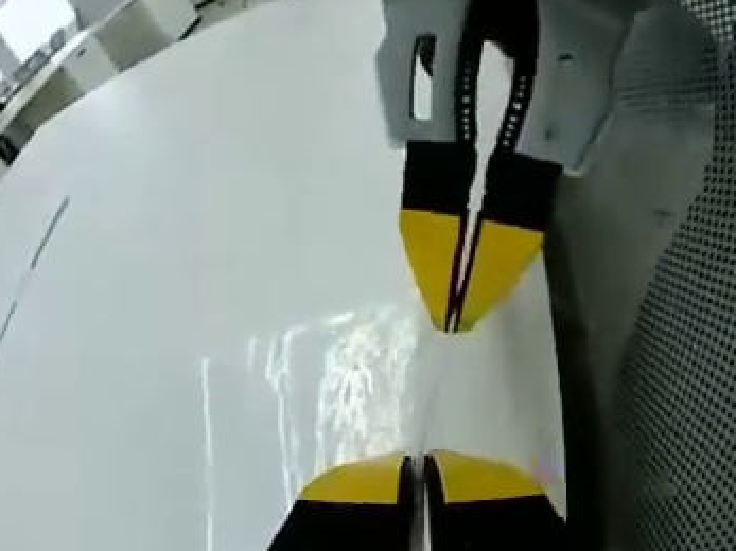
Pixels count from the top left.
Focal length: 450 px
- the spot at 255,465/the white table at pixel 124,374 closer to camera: the spot at 255,465
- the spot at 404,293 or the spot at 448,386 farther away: the spot at 404,293
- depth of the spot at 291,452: 8.6 inches
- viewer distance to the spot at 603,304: 8.1 inches
